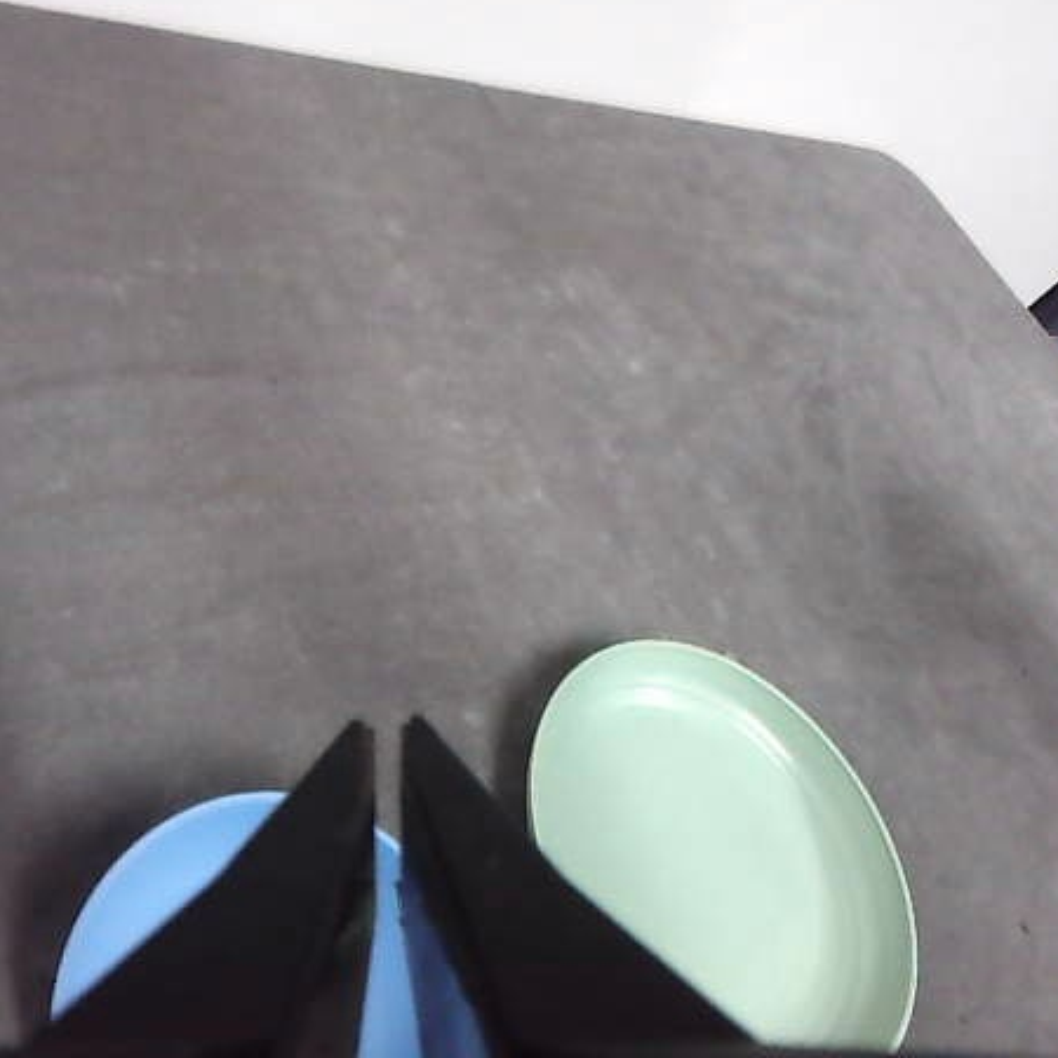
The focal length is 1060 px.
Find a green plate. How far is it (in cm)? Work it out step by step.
Pixel: (692, 800)
Endpoints: (559, 690), (913, 986)
Span in the image = √((913 - 559)² + (986 - 690)²) = 461 px
Physical span ≈ 19.7 cm
Distance = focal length × physical span / span in the image = 1060 × 19.7 / 461 = 45.3 cm
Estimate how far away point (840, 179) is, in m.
0.996
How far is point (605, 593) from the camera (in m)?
0.558
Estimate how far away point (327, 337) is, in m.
0.581
